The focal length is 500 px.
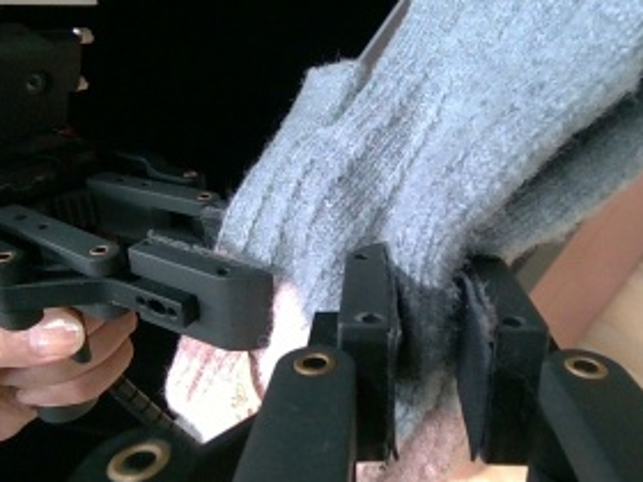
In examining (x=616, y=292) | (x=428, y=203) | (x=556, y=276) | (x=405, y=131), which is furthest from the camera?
(x=616, y=292)

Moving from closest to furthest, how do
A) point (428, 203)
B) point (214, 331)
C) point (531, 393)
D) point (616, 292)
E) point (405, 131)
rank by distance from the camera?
point (531, 393) < point (428, 203) < point (405, 131) < point (214, 331) < point (616, 292)

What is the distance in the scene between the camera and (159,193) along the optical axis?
0.179m

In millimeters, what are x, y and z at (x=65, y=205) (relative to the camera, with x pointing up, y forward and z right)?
(12, 180, -87)

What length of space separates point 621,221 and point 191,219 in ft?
0.549

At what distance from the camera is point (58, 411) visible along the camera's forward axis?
0.223m

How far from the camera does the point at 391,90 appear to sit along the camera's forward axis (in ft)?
0.419

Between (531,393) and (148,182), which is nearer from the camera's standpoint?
(531,393)

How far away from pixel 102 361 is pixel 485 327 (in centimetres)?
18.3

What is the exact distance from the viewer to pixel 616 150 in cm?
7.7

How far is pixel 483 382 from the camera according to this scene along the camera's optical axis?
0.072 m

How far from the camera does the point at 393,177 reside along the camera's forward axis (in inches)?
4.36

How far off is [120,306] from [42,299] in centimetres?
1.9

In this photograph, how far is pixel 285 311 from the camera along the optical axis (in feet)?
0.471

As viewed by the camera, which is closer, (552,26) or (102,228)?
(552,26)

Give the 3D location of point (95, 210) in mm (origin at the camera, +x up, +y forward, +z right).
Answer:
(11, 190, -82)

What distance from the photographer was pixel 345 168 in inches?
4.77

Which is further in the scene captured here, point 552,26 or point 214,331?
point 214,331

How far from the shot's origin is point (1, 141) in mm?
183

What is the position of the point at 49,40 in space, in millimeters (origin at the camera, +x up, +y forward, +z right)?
(69, 181, -93)
